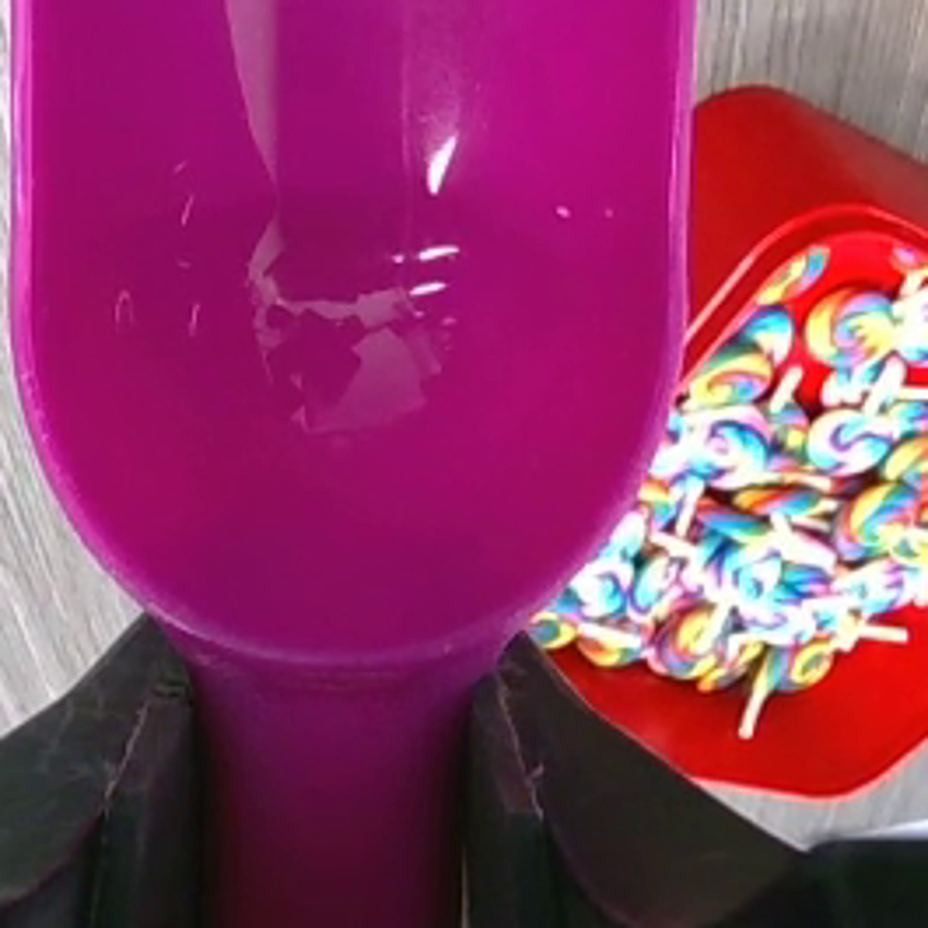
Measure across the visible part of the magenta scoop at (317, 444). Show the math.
Physical size: about 5.2 cm
Edges: (40, 444), (649, 444)
Size in pixels = 649 - 40 = 609 px
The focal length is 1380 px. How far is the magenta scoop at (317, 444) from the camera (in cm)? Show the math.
Distance from the camera = focal length * physical size / size in pixels = 1380 * 5.2 / 609 = 11.8 cm
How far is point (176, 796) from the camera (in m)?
0.10
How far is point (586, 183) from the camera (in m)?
0.13
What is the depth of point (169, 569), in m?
0.12
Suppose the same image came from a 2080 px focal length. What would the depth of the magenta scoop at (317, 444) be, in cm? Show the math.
Distance from the camera = focal length * physical size / size in pixels = 2080 * 5.2 / 609 = 17.8 cm
